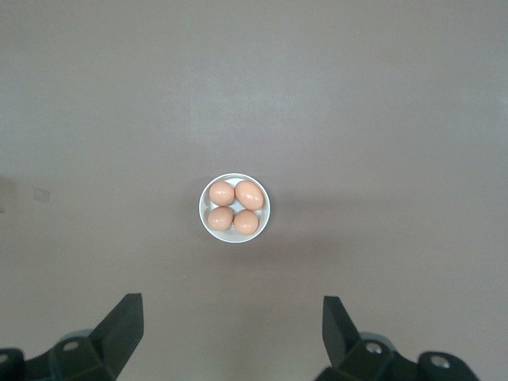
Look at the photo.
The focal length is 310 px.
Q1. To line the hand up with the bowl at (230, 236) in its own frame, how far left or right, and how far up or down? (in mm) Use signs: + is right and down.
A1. -29, 59

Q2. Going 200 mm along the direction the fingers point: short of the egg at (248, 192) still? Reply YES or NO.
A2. YES

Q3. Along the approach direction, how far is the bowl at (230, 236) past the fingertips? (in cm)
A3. 36.2

